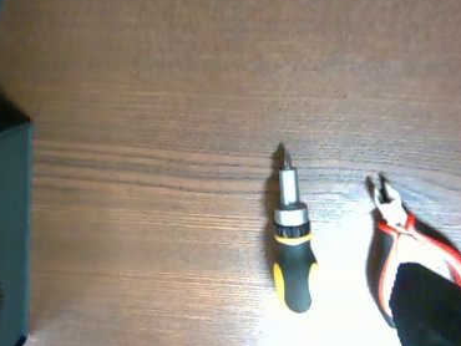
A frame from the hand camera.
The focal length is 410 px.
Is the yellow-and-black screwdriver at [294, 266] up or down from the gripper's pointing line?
To aim directly at the yellow-and-black screwdriver at [294, 266], the end effector must shift, in its own frame, down.
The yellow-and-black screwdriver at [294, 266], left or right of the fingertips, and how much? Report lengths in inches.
Centering the tool tip on the yellow-and-black screwdriver calls for a sideways translation of 2.5 in to the right.
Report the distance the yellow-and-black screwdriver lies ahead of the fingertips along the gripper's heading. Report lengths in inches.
The forward offset of the yellow-and-black screwdriver from the gripper's fingertips along the gripper's pointing direction is 5.3 in.
